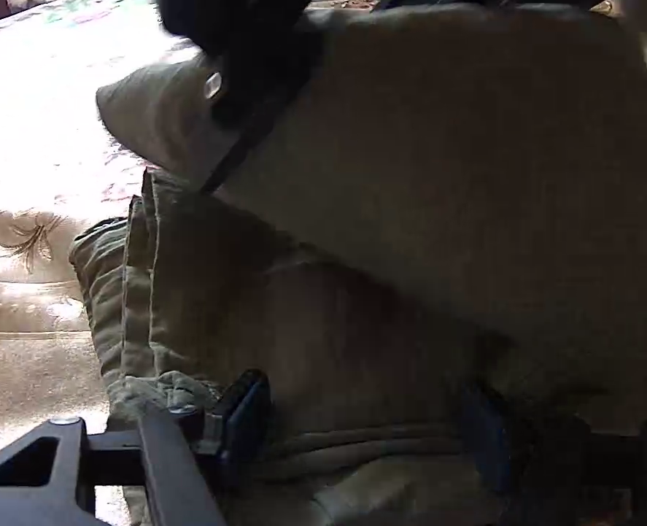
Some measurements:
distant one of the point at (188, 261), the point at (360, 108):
The point at (188, 261).
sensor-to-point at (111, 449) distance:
3.5 inches.
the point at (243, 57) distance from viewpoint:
3.9 inches.
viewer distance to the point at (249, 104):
4.2 inches.
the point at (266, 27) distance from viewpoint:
3.7 inches.
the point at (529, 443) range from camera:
3.5 inches.
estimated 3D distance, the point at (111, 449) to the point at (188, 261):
3.4 inches.
